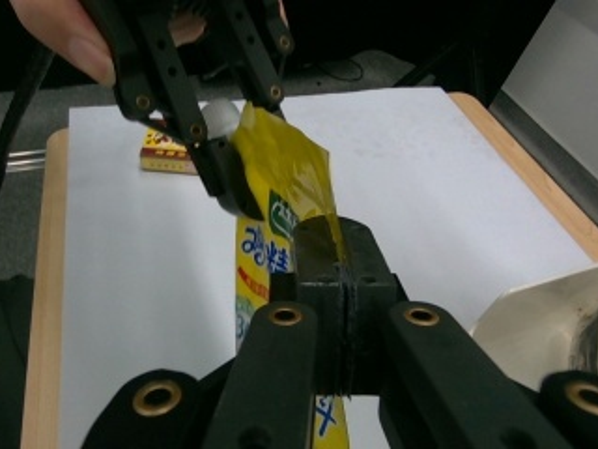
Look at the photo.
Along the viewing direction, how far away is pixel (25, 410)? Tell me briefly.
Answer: Pixel (25, 410) appears at a camera distance of 10.6 inches.
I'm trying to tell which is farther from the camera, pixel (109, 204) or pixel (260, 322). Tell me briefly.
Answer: Out of pixel (109, 204) and pixel (260, 322), the one further from the camera is pixel (109, 204).
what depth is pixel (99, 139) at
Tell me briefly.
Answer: Relative to the camera, pixel (99, 139) sits at a depth of 17.5 inches.
